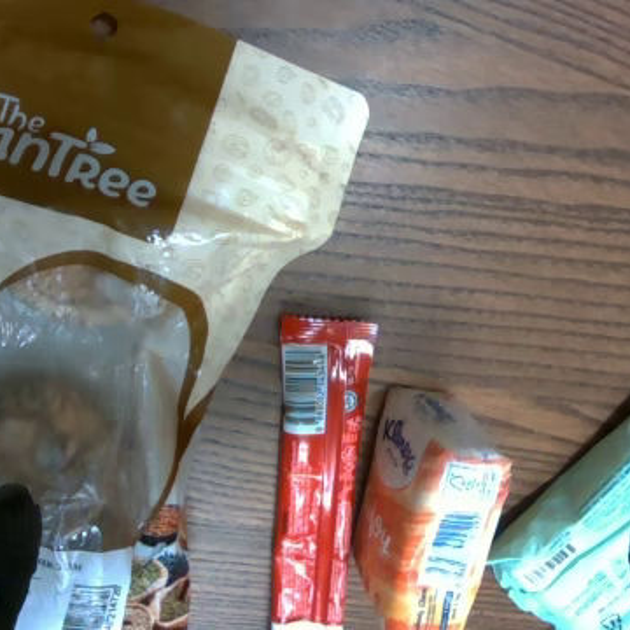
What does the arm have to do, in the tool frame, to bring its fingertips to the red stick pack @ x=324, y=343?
left 0.1 cm, down 2.2 cm, forward 10.1 cm
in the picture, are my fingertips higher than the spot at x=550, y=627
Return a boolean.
true
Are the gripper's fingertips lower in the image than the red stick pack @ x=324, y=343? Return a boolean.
true
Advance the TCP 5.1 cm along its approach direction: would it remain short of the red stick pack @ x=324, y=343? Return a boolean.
true
